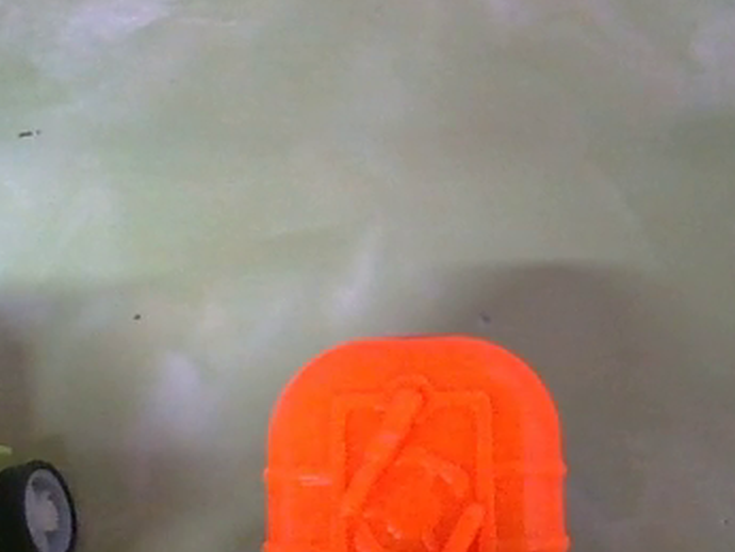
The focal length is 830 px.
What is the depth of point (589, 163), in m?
0.11
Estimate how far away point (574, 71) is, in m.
0.11
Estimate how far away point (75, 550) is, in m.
0.10
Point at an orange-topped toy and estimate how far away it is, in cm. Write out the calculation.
Position in the image: (418, 531)
Edges: (268, 519), (561, 509)
Apparent size = sqrt((561 - 268)^2 + (519 - 509)^2) = 293 px
True size: about 2.4 cm
Distance = focal length * true size / apparent size = 830 * 2.4 / 293 = 6.8 cm
